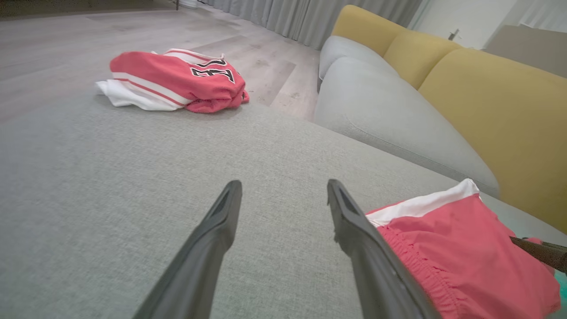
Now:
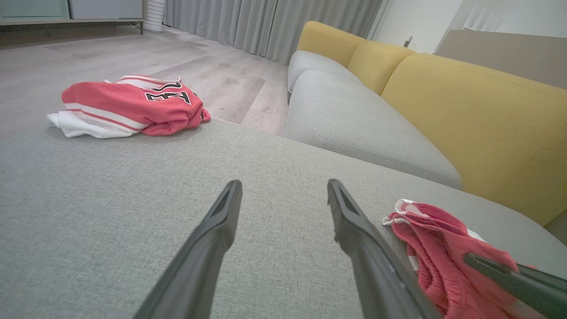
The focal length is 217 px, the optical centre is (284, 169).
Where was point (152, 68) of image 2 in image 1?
[185, 44]
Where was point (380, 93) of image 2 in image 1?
[417, 87]
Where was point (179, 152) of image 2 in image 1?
[221, 131]
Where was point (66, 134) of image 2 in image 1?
[114, 103]
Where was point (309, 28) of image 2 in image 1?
[347, 13]
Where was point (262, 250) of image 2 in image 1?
[304, 240]
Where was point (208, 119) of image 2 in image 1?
[247, 100]
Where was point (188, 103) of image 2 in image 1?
[232, 81]
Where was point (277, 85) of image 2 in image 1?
[307, 70]
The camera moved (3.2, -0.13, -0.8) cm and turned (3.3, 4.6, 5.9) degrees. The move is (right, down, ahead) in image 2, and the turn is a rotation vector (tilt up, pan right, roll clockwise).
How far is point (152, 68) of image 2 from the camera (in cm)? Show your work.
Same point in image 1: (185, 44)
Lens distortion: small
Without the rotation = (185, 44) rotated by (-3.3, -4.6, -5.9) degrees = (154, 67)
Shift in x = 154 - 152 = 2 px, too small to triangulate
Estimated depth ≈ 160.2 cm
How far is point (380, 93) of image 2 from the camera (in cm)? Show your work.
Same point in image 1: (417, 87)
Lens distortion: small
Without the rotation = (417, 87) rotated by (-3.3, -4.6, -5.9) degrees = (384, 93)
Shift in x = 384 - 380 = 4 px, too small to triangulate
Estimated depth ≈ 163.5 cm
